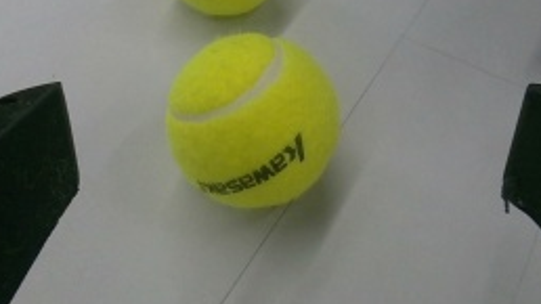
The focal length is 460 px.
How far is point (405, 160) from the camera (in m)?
0.21
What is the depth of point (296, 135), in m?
0.15
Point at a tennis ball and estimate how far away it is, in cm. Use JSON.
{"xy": [254, 107], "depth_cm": 14.7}
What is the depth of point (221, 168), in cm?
15.3
